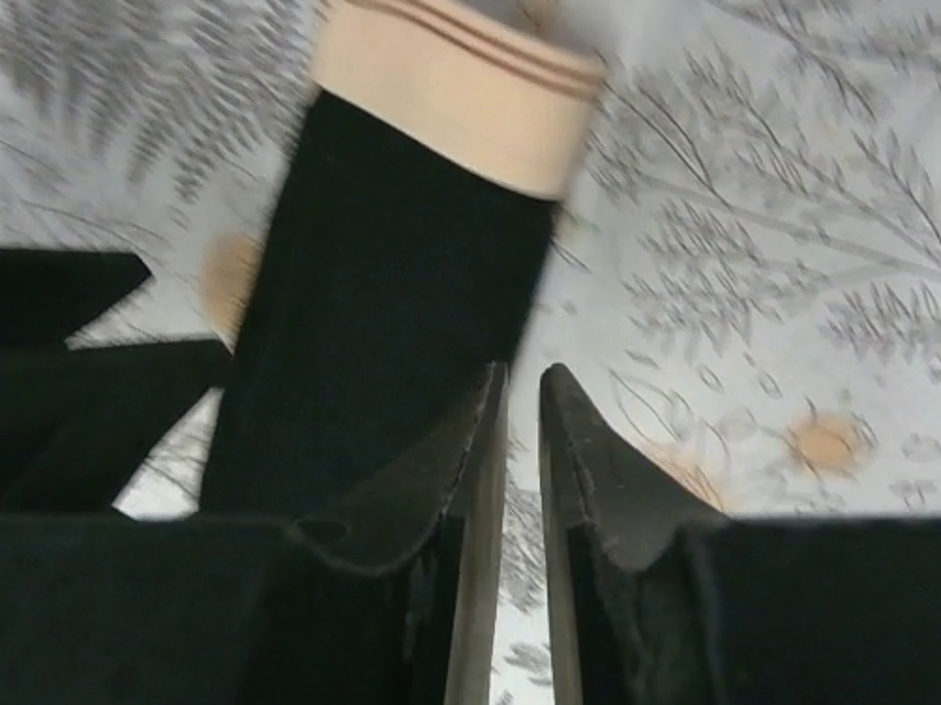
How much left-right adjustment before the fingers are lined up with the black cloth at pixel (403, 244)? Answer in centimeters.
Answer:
Close to 3.3 cm to the left.
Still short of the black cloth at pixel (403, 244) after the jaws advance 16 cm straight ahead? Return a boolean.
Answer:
False
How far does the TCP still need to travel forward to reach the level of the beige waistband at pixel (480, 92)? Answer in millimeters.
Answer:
About 73 mm.
